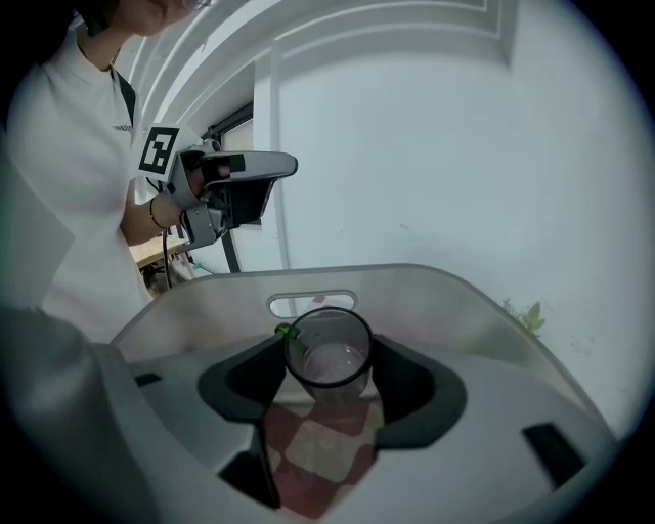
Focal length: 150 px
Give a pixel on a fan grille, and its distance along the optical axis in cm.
There isn't a fan grille in this view.
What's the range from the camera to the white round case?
No white round case in view, so I can't say.
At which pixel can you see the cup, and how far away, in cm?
(330, 343), 8 cm
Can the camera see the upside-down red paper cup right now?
no
